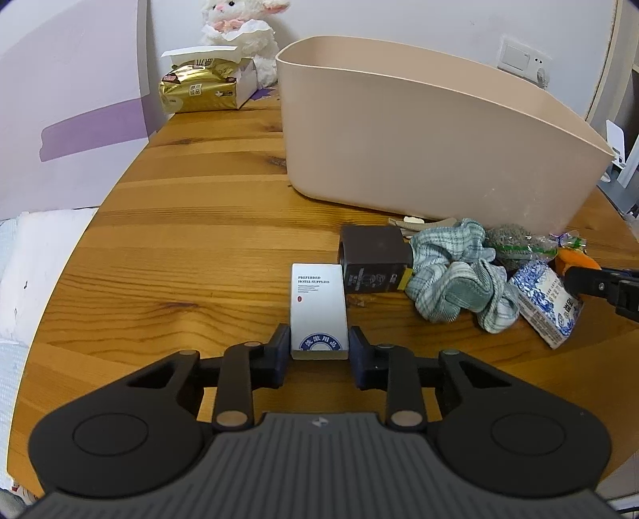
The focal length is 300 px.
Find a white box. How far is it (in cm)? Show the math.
Pixel: (318, 303)
Edges: (290, 311), (345, 311)
Size in the image = 345 - 290 = 55 px
Actual size ≈ 3.0 cm
Distance from the camera = focal length · actual size / size in the image = 300 · 3.0 / 55 = 16.4 cm
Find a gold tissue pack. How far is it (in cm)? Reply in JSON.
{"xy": [207, 82], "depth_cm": 36.6}
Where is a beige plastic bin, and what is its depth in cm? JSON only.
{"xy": [400, 128], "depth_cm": 17.4}
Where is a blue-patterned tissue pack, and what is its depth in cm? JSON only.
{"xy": [551, 310], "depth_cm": 16.3}
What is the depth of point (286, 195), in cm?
25.9
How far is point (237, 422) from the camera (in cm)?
5.9
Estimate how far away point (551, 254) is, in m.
0.184
